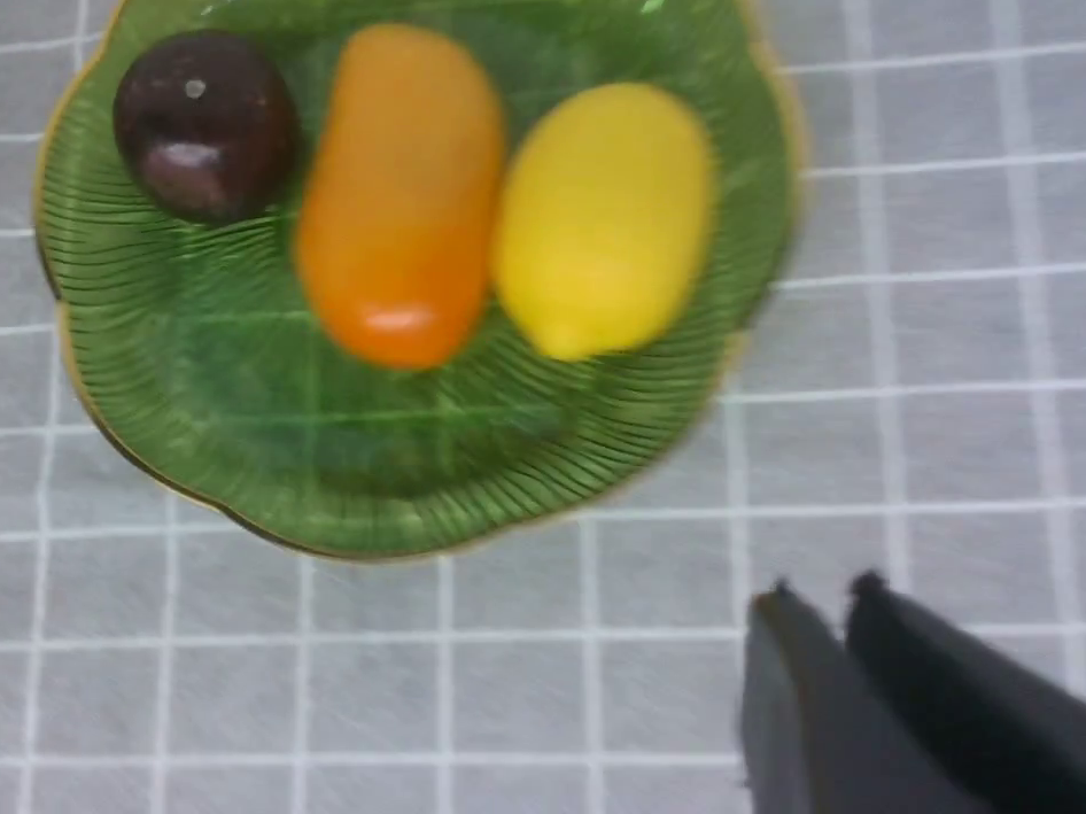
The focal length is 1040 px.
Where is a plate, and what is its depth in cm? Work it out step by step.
Location: (371, 465)
Endpoints: (47, 273), (775, 273)
Size in pixels = 775 - 47 = 728 px
Physical size ≈ 23.8 cm
Distance = focal length * physical size / size in pixels = 1040 * 23.8 / 728 = 34.0 cm
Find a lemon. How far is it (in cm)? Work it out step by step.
Location: (610, 180)
Endpoints: (581, 360), (629, 83)
Size in pixels = sqrt((629 - 581)^2 + (360 - 83)^2) = 281 px
Physical size ≈ 8.5 cm
Distance = focal length * physical size / size in pixels = 1040 * 8.5 / 281 = 31.5 cm
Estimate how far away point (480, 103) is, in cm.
33.4
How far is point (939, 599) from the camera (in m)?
0.325
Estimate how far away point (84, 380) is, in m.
0.343
